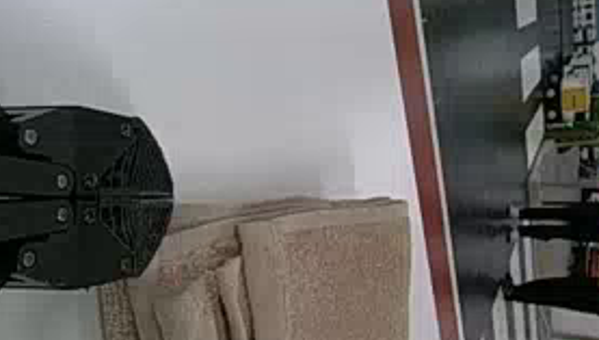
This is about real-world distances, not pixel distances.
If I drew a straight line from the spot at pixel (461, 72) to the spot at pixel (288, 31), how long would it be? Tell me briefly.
Straight line: 11.9 ft.
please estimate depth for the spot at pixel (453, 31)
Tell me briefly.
11.4 ft or so.
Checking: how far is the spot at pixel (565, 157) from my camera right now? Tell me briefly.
Somewhere near 26.9 ft.
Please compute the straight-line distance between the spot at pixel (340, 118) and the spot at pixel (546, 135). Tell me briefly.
27.7 ft
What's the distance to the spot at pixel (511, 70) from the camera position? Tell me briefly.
I'd estimate 18.1 ft.
